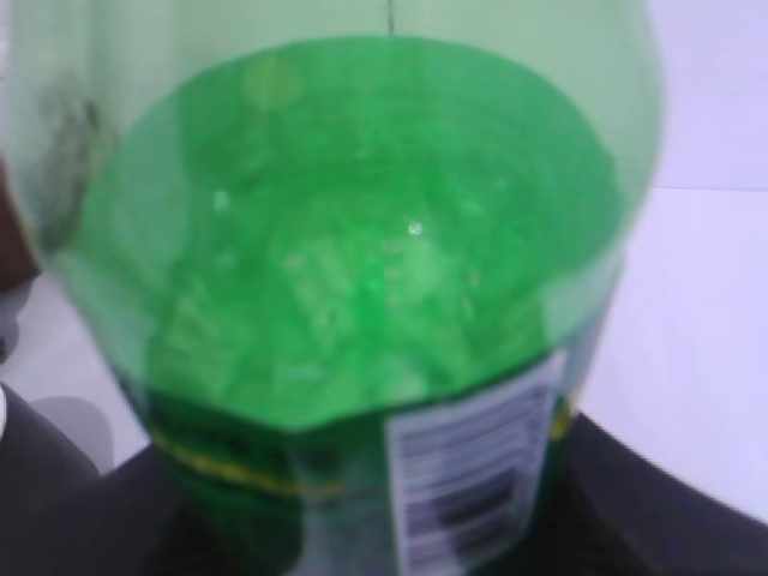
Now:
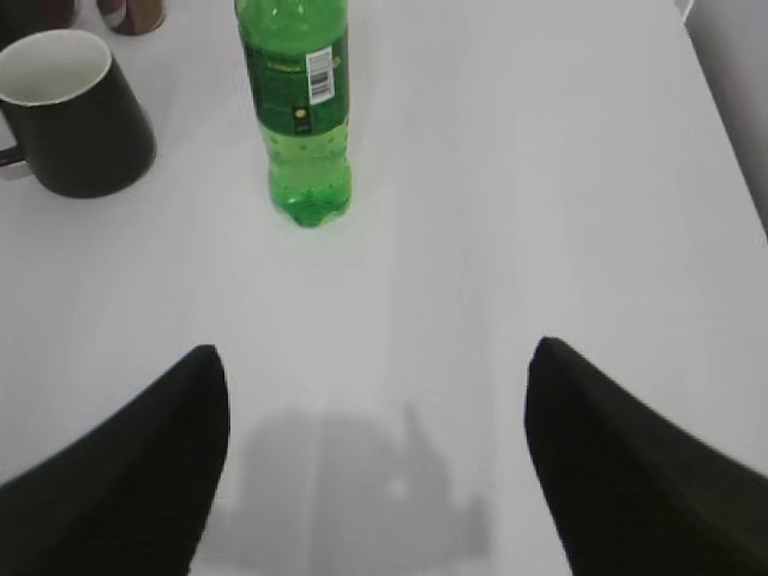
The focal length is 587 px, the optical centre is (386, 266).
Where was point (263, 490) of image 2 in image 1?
out of view
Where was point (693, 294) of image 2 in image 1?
out of view
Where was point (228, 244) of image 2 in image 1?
out of view
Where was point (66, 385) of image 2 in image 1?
out of view
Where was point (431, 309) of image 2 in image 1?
out of view
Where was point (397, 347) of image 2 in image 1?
out of view
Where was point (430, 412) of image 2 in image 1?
out of view
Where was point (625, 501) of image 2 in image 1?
on the gripper
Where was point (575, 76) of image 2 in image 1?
out of view
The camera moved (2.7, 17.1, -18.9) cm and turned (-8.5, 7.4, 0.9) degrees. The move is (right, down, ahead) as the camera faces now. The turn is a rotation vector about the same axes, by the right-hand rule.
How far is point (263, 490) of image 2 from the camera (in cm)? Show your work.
Same point in image 1: out of view, so can't triangulate
Estimated depth ≈ 31.7 cm
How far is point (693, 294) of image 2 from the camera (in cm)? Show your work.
Same point in image 1: out of view, so can't triangulate
Estimated depth ≈ 37.6 cm
